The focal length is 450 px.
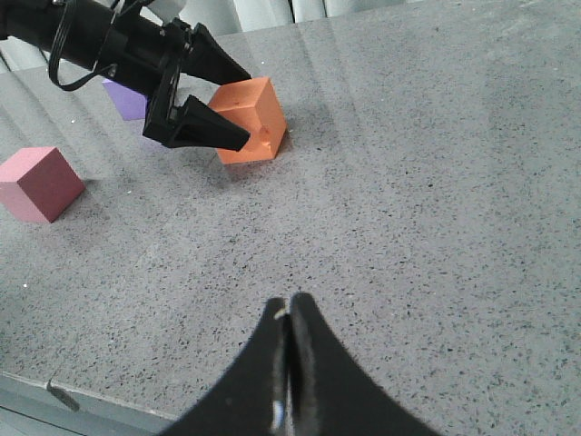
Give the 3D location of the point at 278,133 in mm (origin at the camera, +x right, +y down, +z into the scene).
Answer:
(-10, -77, 466)

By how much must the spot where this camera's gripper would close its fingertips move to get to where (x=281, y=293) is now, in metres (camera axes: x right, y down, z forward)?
(-0.007, 0.029, 0.200)

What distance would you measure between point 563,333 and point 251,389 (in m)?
0.231

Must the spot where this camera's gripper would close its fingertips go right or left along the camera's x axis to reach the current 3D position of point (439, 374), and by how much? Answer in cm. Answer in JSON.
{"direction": "right", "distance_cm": 7.9}

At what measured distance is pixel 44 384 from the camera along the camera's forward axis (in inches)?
12.48

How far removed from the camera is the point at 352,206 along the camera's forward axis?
0.365 m

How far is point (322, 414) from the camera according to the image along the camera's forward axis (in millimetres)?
65

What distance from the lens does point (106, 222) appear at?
452 mm

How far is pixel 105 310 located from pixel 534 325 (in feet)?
0.985

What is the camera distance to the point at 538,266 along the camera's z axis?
27.5cm

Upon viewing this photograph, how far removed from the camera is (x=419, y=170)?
37.4 cm

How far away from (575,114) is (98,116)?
1.977 ft

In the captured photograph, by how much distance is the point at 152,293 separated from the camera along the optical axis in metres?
0.356

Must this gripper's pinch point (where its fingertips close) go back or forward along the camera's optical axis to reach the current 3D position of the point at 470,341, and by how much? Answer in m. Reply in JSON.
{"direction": "forward", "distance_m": 0.136}

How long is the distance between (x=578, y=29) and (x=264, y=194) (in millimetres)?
373

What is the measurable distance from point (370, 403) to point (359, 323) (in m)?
0.220

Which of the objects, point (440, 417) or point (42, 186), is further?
point (42, 186)

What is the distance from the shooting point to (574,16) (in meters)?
0.491

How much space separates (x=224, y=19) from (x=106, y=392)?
0.680 metres

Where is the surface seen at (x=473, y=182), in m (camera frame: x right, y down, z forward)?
(0.143, -0.020, 0.346)

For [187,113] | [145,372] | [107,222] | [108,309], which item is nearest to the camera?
[145,372]

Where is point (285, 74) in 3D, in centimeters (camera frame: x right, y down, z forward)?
(-0.3, -17.7, 59.7)

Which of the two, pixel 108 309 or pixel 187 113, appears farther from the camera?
pixel 187 113

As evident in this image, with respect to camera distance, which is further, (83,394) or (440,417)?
(83,394)

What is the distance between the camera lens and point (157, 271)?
0.374m

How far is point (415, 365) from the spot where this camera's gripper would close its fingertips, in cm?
16.1

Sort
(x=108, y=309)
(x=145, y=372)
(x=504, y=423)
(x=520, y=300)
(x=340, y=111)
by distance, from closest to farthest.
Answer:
(x=504, y=423) → (x=520, y=300) → (x=145, y=372) → (x=108, y=309) → (x=340, y=111)
